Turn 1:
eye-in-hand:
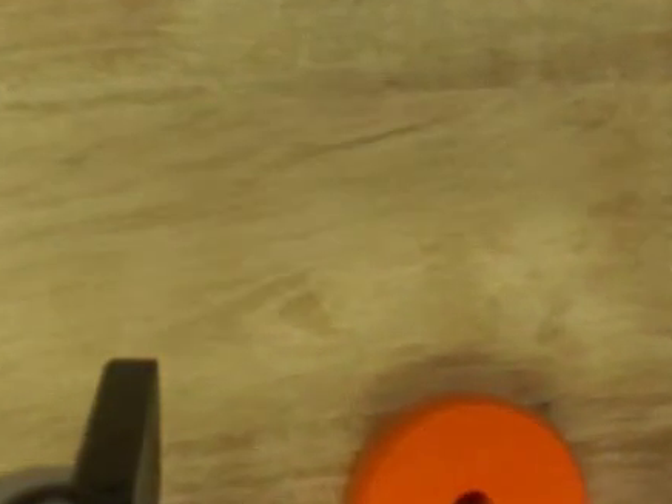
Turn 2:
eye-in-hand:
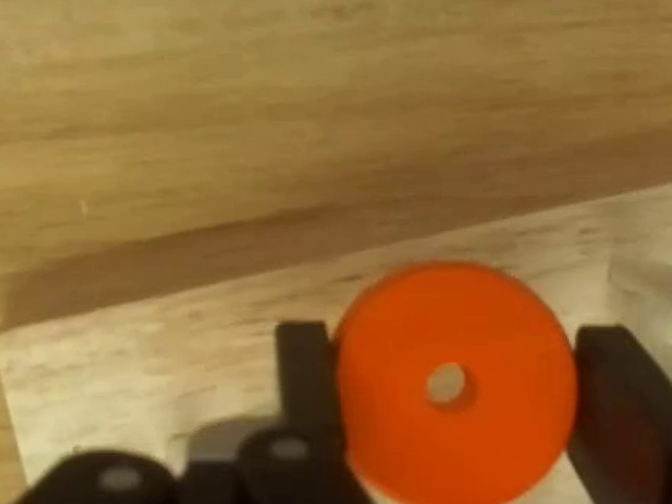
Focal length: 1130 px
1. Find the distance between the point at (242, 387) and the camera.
Roughly 188 mm.
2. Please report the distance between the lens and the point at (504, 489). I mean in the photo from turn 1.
Estimated at 178 mm.
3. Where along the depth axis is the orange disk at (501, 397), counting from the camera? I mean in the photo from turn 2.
I'd say 168 mm.
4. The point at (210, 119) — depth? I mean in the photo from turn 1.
It's roughly 180 mm from the lens.
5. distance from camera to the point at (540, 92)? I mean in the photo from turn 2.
Looks like 203 mm.
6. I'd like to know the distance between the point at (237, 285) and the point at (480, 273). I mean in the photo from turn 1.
40 mm
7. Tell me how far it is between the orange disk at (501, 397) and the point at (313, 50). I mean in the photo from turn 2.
That's roughly 69 mm.
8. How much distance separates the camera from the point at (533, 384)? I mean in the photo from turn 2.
It's 168 mm away.
